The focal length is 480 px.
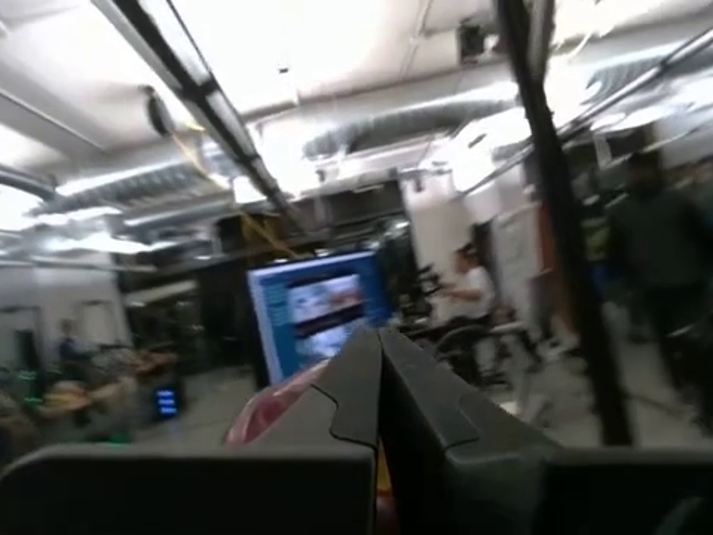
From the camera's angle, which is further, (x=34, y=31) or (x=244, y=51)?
(x=244, y=51)

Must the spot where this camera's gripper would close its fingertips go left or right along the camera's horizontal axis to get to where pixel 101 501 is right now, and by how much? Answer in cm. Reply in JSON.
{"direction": "left", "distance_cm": 2.4}

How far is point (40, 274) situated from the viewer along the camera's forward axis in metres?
4.835

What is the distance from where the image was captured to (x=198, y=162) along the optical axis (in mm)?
4187

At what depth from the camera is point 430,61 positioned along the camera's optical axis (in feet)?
12.932

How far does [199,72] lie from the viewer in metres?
1.899

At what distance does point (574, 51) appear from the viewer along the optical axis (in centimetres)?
395.7

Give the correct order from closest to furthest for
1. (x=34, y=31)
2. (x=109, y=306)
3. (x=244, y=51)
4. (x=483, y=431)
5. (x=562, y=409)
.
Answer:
(x=483, y=431)
(x=34, y=31)
(x=244, y=51)
(x=562, y=409)
(x=109, y=306)

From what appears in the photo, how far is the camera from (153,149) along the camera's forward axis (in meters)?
4.106

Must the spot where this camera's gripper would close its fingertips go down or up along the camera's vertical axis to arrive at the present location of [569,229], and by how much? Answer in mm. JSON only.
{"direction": "up", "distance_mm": 71}

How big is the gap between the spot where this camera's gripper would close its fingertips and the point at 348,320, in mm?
1584

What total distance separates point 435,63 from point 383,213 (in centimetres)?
177.7

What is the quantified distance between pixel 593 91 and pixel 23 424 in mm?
5598

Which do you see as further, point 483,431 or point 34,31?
point 34,31

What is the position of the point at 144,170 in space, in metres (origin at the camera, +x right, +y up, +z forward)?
(-1.839, 0.845, 4.078)

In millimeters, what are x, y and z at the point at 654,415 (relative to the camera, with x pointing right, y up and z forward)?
(2006, -998, 3316)

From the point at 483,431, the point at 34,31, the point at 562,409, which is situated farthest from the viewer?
the point at 562,409

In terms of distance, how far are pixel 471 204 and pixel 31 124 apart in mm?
4131

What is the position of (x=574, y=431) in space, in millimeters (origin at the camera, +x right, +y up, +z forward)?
(1475, -1116, 3319)

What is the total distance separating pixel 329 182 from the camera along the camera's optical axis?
5234 mm

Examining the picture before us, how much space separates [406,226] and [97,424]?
364.9 cm

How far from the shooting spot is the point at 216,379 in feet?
18.460

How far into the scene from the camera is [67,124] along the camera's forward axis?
352.8cm

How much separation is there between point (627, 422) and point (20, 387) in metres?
4.662

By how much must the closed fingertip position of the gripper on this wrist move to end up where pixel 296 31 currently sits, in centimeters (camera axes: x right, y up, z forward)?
(-40.0, 155.4, 300.9)

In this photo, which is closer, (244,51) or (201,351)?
(244,51)

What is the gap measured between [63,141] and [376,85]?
2.614 metres
